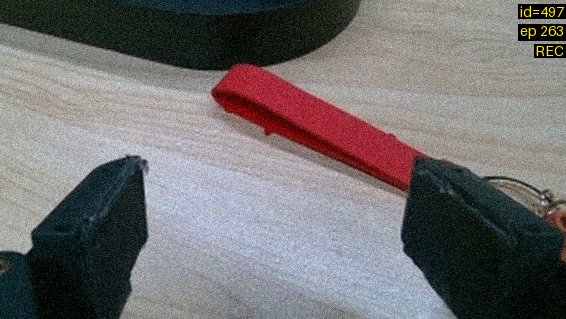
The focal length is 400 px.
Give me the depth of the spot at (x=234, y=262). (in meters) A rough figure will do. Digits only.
0.13
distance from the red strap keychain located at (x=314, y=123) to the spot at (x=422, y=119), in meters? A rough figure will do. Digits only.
0.05
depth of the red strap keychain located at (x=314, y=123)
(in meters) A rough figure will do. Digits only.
0.16
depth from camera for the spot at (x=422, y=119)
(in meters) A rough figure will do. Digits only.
0.17
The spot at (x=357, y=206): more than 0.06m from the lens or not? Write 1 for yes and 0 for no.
1
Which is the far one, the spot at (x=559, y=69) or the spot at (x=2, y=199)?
spot at (x=559, y=69)
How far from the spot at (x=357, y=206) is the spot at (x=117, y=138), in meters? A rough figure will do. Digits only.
0.10
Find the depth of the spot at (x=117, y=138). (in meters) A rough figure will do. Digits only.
0.16
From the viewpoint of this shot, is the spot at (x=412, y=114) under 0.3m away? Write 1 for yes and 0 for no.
1
